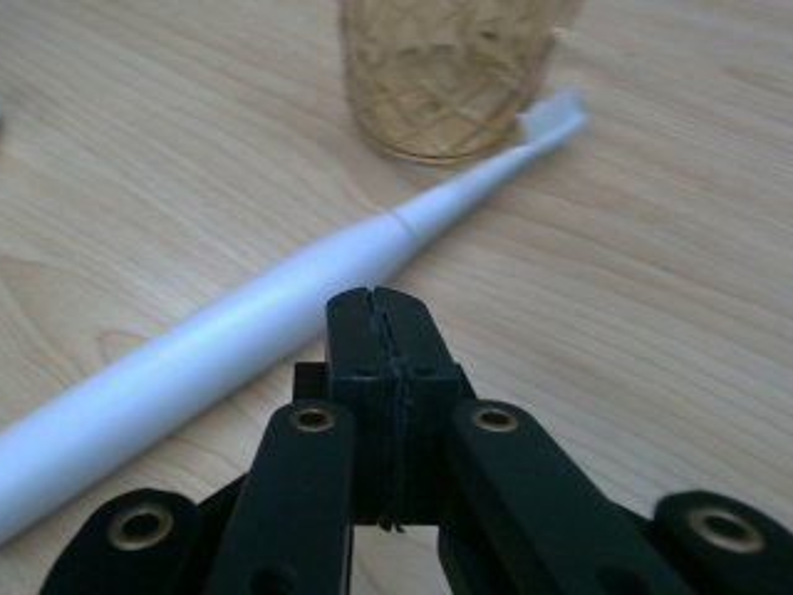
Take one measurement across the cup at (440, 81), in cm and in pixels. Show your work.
Physical size: about 6.9 cm
Opposite edges: (348, 81), (541, 81)
Size in pixels = 541 - 348 = 193 px
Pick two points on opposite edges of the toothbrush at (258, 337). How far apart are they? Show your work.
Physical size: about 2.3 cm
Opposite edges: (232, 294), (274, 361)
Size in pixels = sqrt((274 - 232)^2 + (361 - 294)^2) = 79 px
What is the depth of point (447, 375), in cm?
7.8
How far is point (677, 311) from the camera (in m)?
0.16
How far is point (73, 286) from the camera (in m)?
0.18
